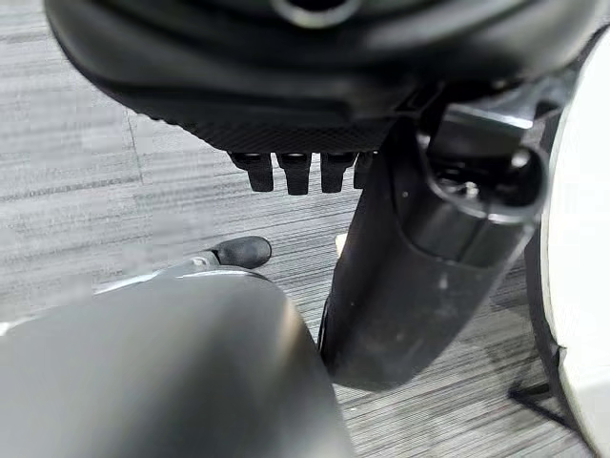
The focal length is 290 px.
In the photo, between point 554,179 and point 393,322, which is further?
point 554,179

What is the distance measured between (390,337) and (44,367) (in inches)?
3.74

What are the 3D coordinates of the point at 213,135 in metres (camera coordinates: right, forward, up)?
(-0.027, 0.073, 0.027)

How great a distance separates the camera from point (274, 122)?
0.061 meters

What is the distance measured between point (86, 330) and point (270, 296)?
0.192 feet

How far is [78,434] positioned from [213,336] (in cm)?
3.6

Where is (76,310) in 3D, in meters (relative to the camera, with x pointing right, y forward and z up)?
(-0.083, 0.098, -0.024)

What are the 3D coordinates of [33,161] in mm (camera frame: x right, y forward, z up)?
(-523, 523, 144)

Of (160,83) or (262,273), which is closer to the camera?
(160,83)

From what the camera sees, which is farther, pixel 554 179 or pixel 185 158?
pixel 185 158

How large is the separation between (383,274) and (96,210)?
65.2cm

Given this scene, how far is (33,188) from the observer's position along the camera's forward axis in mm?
521

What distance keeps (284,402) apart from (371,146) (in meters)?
0.071

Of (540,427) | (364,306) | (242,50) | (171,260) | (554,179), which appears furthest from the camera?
(540,427)

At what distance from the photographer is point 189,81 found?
4.8cm

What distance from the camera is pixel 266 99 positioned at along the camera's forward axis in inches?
1.96

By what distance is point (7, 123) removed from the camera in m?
0.514

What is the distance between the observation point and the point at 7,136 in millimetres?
513

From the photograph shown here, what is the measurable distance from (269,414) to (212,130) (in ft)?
0.235

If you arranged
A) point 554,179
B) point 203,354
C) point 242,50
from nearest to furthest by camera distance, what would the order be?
point 242,50, point 203,354, point 554,179

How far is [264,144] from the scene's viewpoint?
80 millimetres

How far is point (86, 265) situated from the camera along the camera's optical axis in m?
0.537

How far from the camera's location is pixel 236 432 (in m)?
0.068
